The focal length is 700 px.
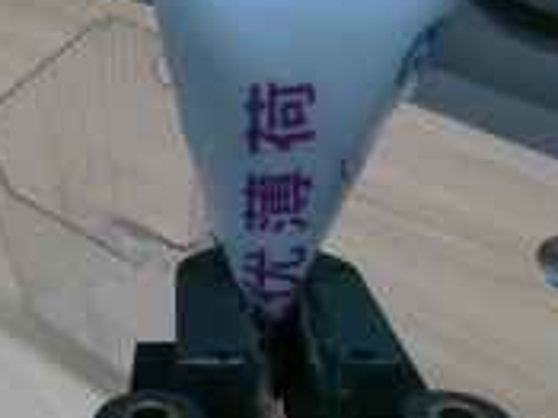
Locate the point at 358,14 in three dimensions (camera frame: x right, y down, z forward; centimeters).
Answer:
(0.8, -2.0, 7.4)

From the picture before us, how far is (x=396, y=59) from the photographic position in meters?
0.078

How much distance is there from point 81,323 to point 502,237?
0.237 meters

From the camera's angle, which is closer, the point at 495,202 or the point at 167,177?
the point at 167,177

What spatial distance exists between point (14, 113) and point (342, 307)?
0.227 m

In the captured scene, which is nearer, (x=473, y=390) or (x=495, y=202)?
(x=473, y=390)

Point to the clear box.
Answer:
(74, 199)

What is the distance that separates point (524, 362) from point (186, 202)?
0.599ft

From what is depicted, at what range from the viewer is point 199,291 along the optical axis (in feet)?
0.294

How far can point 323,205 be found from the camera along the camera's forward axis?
0.086 metres

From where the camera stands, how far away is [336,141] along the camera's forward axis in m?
0.081

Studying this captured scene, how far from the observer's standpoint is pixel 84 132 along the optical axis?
322mm

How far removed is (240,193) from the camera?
84 mm

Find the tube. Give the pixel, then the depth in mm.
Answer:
[291,71], 76 mm

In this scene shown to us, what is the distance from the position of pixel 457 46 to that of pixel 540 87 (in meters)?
0.224

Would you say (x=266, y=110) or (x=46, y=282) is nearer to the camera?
(x=266, y=110)

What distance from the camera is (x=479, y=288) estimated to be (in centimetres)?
37.1

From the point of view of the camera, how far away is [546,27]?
1.878 meters

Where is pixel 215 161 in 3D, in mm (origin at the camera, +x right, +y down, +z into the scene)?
(-8, -6, 82)
